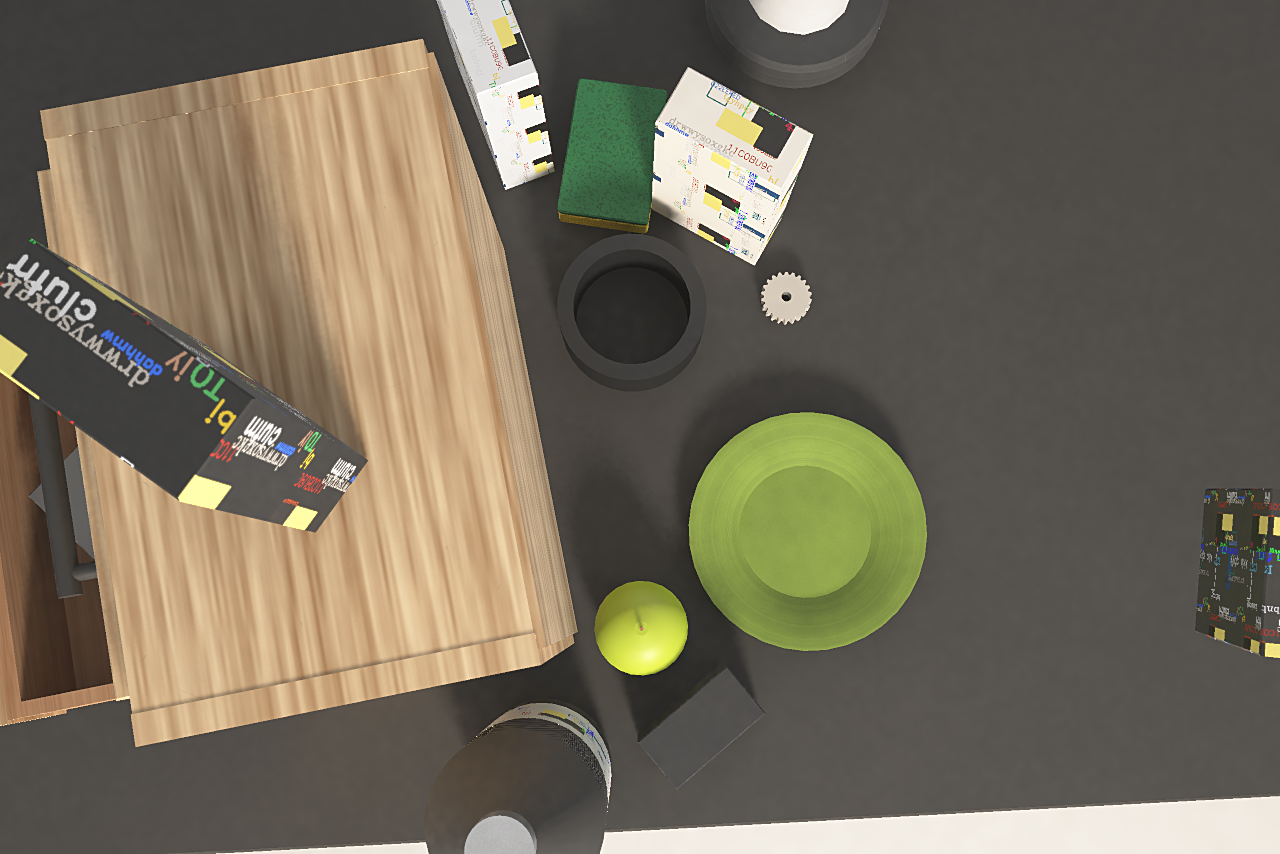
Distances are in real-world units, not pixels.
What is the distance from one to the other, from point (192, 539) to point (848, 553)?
469 millimetres

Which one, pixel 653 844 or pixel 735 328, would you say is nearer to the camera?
pixel 735 328

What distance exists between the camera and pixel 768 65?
927mm

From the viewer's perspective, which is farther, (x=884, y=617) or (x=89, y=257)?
(x=884, y=617)

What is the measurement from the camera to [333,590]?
1.895 feet

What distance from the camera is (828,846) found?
5.213 feet

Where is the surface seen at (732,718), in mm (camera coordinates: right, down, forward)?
(57, 181, 851)

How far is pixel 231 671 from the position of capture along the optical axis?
573 mm

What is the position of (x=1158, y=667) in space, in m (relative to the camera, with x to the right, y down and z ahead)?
(0.343, 0.159, 0.909)

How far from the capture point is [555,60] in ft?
3.151

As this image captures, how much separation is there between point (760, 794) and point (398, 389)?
1.443ft

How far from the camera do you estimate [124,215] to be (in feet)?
1.962

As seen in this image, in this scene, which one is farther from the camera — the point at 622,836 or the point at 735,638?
the point at 622,836

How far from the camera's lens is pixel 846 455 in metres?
0.915

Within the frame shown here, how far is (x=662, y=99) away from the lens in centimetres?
92.9

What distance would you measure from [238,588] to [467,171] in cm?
24.0

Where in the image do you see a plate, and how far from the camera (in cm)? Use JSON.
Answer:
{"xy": [807, 531], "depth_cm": 91.5}

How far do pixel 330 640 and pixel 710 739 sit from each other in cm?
34.1
